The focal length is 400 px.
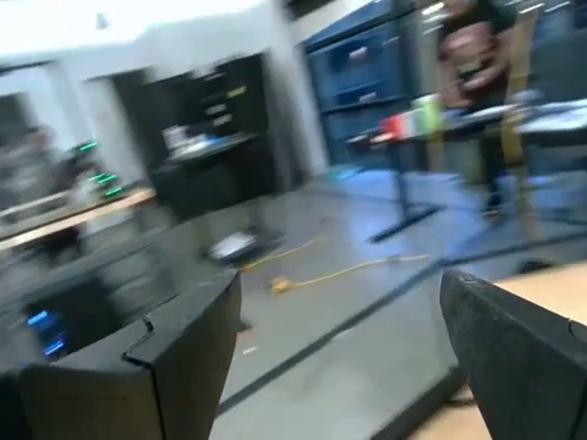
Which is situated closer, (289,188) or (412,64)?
(412,64)

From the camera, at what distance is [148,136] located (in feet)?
12.627

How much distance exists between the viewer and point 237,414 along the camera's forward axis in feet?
5.360

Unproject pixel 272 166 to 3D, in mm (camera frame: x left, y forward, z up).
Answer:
(235, 4323, 579)

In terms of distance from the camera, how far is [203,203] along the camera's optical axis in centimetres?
392.9

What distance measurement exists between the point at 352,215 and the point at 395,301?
1.492m

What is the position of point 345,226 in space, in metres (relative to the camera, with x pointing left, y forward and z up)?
(-0.435, 3.330, -0.057)

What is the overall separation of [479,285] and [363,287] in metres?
2.316

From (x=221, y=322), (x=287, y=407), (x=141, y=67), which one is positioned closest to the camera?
(x=221, y=322)

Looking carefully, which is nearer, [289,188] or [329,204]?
[329,204]

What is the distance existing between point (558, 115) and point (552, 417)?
2.243 meters

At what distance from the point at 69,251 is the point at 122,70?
185.8cm

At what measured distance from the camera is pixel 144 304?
2.813 meters

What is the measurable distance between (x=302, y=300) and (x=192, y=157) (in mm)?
1296

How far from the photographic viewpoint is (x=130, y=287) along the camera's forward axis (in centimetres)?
312.6

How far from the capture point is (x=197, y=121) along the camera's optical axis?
296.2cm

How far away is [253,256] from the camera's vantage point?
3.226 m

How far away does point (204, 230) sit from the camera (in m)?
4.005

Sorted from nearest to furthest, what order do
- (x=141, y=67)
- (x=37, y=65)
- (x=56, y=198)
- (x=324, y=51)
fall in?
(x=56, y=198), (x=37, y=65), (x=141, y=67), (x=324, y=51)

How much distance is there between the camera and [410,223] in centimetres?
307.3

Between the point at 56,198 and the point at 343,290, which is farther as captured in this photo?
the point at 56,198

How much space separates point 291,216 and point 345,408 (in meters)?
2.523

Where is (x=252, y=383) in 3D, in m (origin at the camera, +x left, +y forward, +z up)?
(0.188, 1.798, -0.746)
